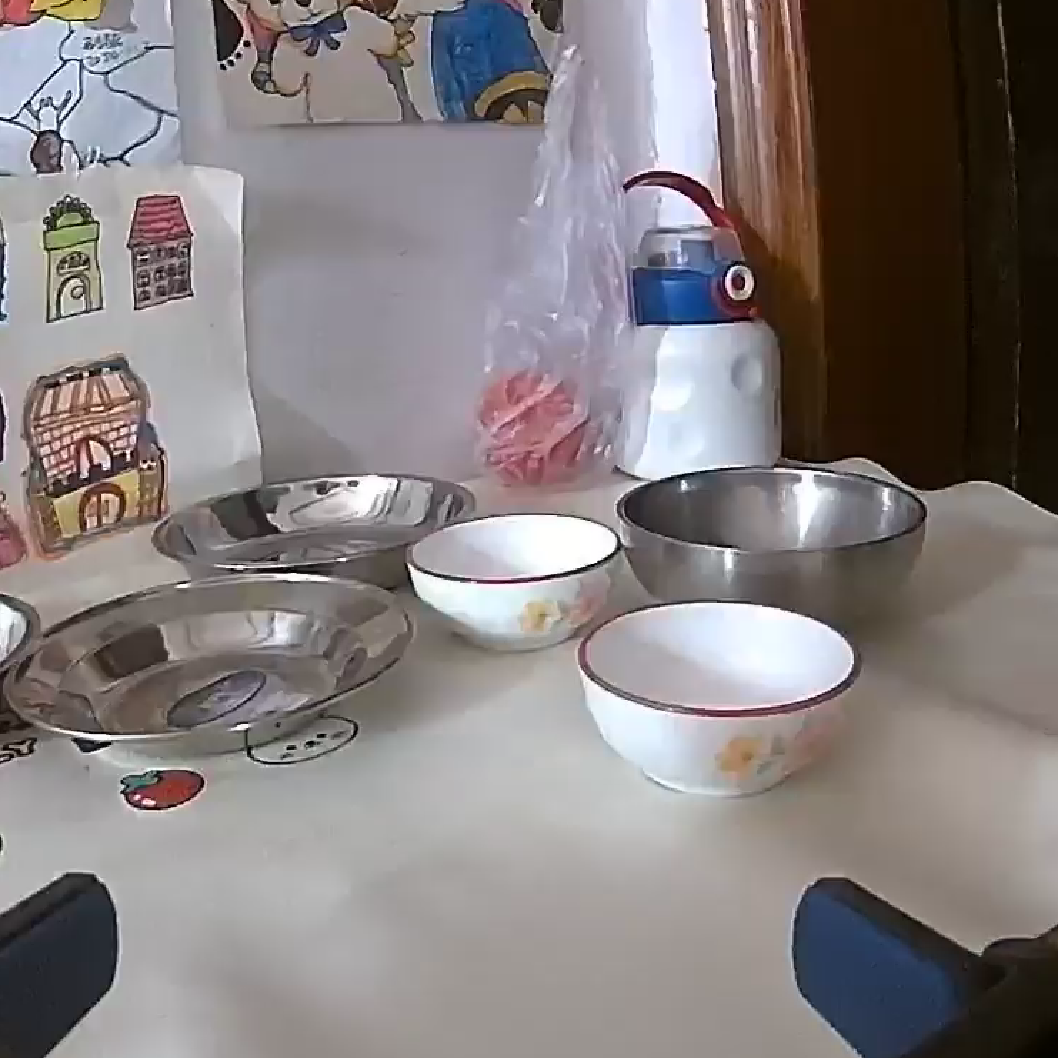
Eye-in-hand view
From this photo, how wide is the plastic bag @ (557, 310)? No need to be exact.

Roughly 7 centimetres

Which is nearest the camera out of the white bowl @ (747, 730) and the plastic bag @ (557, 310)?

The white bowl

